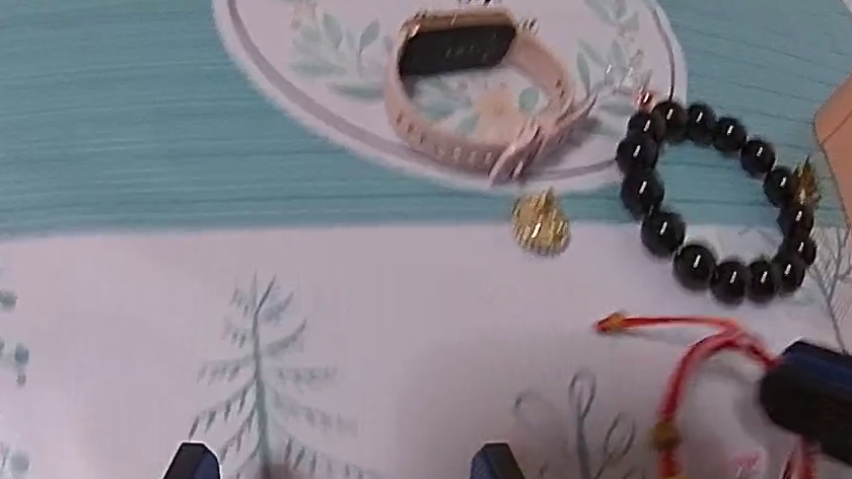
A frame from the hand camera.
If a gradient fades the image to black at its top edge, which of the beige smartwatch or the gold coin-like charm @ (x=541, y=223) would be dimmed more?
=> the beige smartwatch
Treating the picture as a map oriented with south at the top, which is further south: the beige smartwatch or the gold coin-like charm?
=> the beige smartwatch
